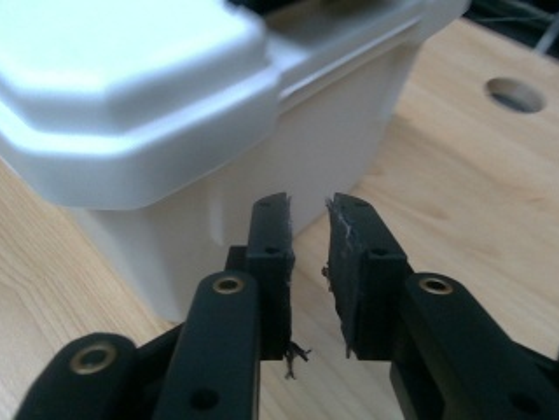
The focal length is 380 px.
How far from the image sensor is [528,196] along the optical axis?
0.263 m

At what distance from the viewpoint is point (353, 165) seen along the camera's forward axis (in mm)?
228

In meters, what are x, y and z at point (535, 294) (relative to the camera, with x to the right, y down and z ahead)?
(0.146, 0.048, 0.218)

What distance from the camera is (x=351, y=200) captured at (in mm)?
101

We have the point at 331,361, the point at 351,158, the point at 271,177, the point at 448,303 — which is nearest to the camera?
the point at 448,303

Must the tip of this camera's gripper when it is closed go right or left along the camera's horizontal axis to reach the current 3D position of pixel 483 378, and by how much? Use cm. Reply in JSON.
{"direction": "right", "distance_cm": 2.1}

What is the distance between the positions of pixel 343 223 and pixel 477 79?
0.323 meters

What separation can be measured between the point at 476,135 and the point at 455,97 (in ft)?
0.155

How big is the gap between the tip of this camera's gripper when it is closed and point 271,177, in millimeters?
49

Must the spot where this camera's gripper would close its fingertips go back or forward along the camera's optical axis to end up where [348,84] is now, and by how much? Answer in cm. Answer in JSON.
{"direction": "forward", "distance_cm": 5.0}

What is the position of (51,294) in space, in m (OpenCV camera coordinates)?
(-0.118, 0.044, 0.193)

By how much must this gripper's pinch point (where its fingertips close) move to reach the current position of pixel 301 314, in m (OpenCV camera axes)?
(0.005, 0.048, 0.086)

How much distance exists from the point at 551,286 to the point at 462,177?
0.086 metres

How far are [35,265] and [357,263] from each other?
19.3 centimetres

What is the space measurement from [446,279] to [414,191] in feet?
0.635

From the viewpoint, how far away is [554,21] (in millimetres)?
1286

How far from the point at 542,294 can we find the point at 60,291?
0.871ft

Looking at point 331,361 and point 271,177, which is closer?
point 271,177

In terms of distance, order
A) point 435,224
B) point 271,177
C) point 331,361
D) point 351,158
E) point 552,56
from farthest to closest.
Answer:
point 552,56
point 435,224
point 351,158
point 331,361
point 271,177

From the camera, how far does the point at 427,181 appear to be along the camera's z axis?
264 millimetres

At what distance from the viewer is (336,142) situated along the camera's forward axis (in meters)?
0.188

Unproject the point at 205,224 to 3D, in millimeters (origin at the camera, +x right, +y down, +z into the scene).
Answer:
(-27, 5, 138)

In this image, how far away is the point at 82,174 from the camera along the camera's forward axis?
0.085m

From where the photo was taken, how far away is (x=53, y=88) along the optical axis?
0.253 ft

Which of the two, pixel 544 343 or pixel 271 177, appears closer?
pixel 271 177

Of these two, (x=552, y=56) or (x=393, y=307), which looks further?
(x=552, y=56)

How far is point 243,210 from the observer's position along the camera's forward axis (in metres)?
0.155
